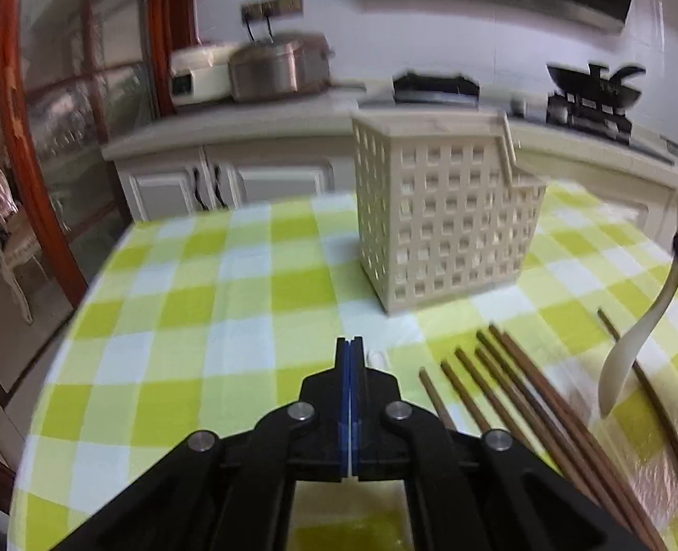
Q1. What's the camera's distance to point (384, 161)?
a: 10.5 centimetres
b: 18.5 centimetres
A1. b

Q2. Camera distance of point (483, 344)?
a: 22.3 centimetres
b: 13.0 centimetres
c: 38.3 centimetres
A2. a

Q3. Which is more close to camera, point (195, 28) or point (119, 421)?
a: point (119, 421)
b: point (195, 28)
A3. a

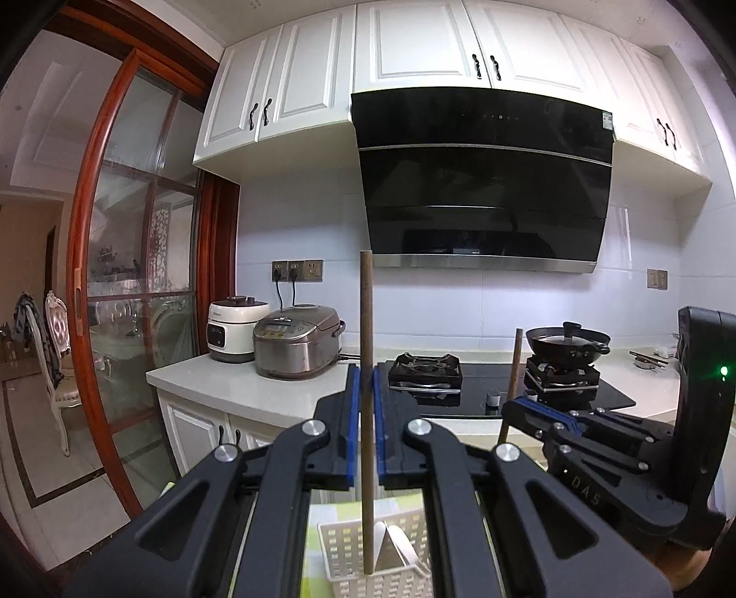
Q4. What's the camera's distance to point (390, 220)?
a: 94.7 centimetres
b: 206.8 centimetres
c: 43.3 centimetres
A4. a

Q5. Camera distance of point (173, 103)?
a: 145.0 centimetres
b: 84.3 centimetres
A5. b

Q6. Which is more close to camera, point (373, 82) or point (448, 317)?
a: point (373, 82)
b: point (448, 317)
A6. a

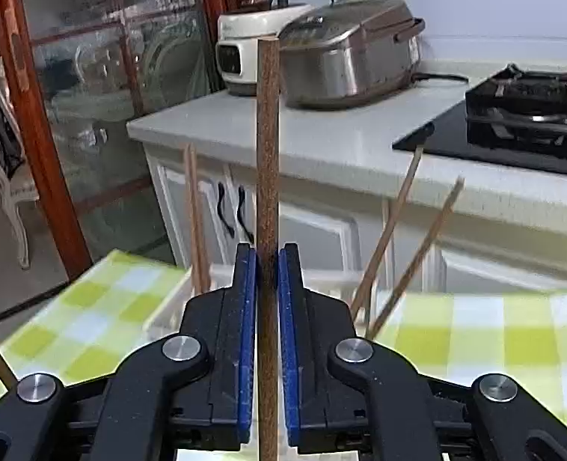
Q7. What's the camera's distance to point (109, 206)?
a: 135.0 centimetres
b: 81.5 centimetres
c: 223.8 centimetres
A7. a

Q8. Camera distance of point (144, 162)?
a: 82.8 centimetres
b: 140.7 centimetres
c: 48.8 centimetres
A8. b

Q9. Which is more close to camera, point (64, 115) or point (253, 182)?
a: point (253, 182)
b: point (64, 115)
A9. a

